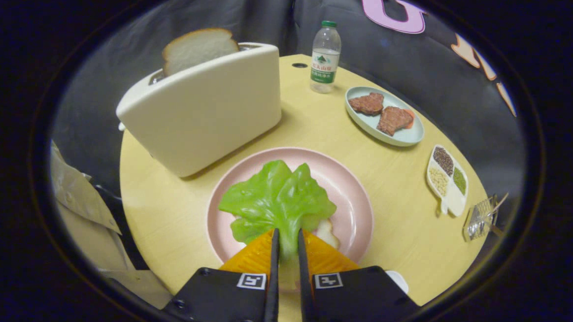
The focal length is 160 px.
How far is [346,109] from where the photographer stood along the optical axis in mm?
325

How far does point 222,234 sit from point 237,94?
192 millimetres

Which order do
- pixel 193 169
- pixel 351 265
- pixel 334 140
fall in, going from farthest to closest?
pixel 334 140, pixel 193 169, pixel 351 265

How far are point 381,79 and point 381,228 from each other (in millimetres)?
578

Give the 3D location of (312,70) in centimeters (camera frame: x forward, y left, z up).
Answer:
(30.5, -5.7, 23.2)

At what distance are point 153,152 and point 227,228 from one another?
141mm

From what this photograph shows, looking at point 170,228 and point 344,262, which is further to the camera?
point 170,228

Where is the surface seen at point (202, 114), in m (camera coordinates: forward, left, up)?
(0.155, 0.094, 0.061)

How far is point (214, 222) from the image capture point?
6.61 inches

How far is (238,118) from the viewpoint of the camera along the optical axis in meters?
0.200

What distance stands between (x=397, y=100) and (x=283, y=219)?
0.425 metres

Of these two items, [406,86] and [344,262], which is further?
[406,86]

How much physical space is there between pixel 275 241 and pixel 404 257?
0.730 ft

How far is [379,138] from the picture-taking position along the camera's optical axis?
0.259 meters

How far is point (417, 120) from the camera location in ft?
0.921

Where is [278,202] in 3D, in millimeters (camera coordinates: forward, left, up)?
(139, 7, -42)

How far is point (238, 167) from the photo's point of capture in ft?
0.658

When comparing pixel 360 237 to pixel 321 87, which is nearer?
pixel 360 237

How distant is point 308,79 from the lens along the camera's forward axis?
1.306 ft

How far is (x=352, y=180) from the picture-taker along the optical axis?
0.194m

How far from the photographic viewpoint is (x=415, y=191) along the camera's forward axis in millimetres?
216

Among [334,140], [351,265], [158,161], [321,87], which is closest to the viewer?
[351,265]

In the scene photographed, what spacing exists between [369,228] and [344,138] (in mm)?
183
